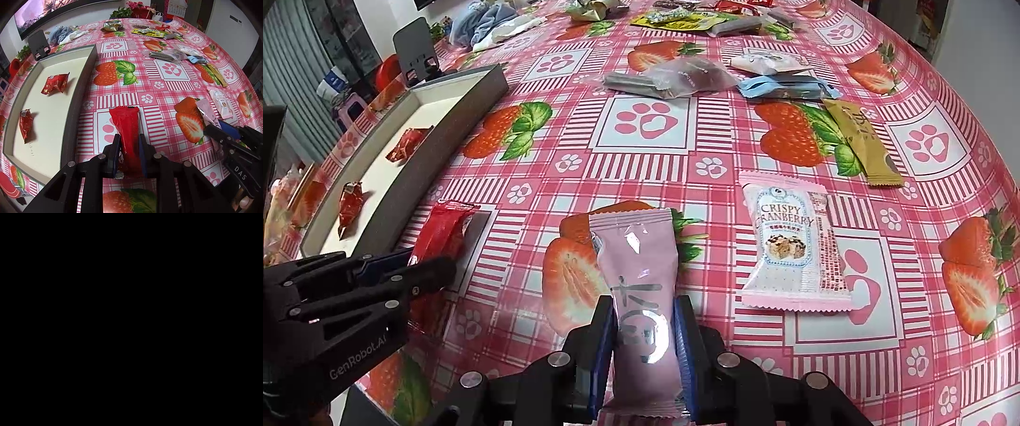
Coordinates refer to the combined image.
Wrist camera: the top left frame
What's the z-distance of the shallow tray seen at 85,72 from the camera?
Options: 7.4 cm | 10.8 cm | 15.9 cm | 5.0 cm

15.9 cm

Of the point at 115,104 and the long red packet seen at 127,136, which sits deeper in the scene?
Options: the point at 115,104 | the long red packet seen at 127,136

the point at 115,104

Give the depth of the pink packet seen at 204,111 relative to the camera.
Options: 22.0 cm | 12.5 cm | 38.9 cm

12.5 cm

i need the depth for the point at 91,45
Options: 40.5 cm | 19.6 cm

19.6 cm

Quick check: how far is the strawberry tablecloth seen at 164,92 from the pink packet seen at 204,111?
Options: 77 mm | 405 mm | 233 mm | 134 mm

77 mm

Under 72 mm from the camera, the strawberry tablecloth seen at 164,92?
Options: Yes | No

No

